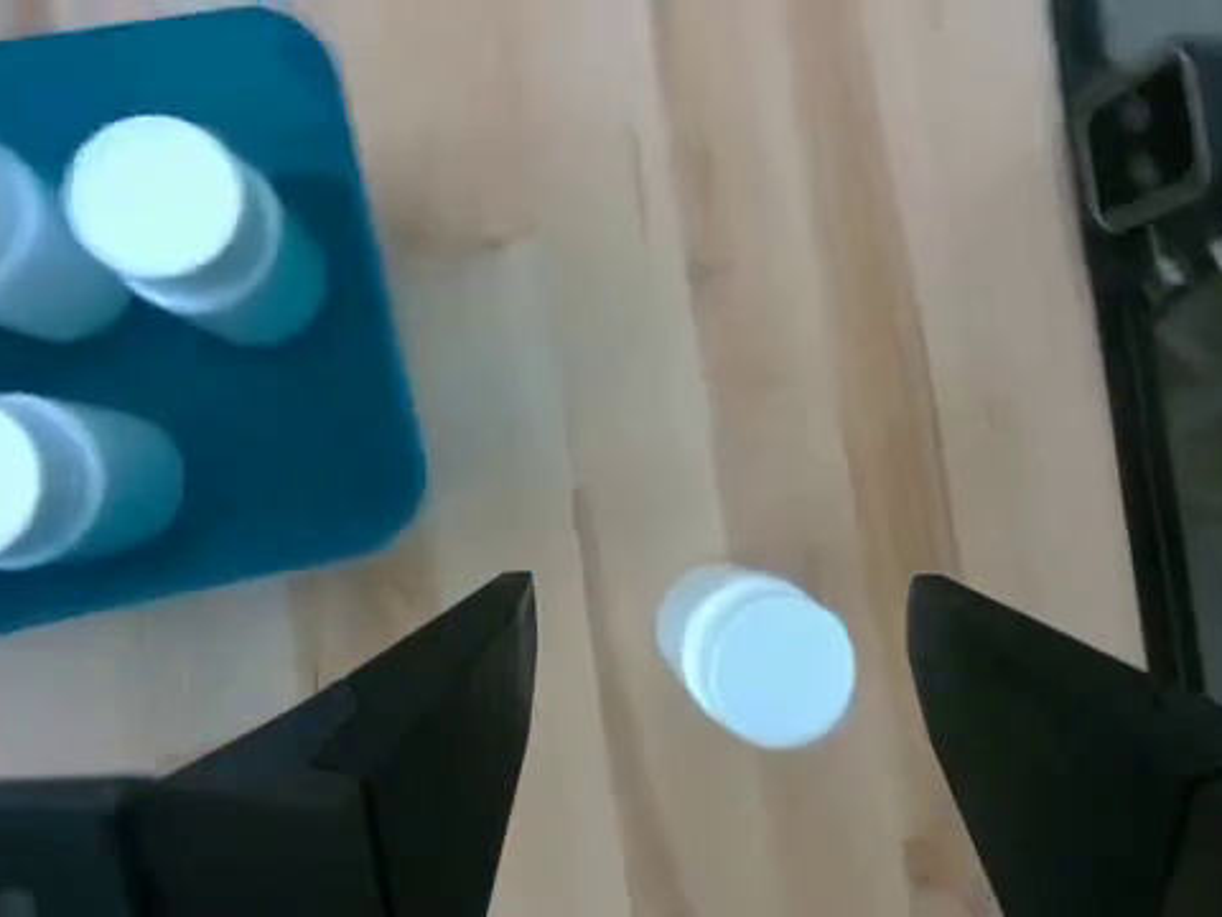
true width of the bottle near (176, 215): 3.7 cm
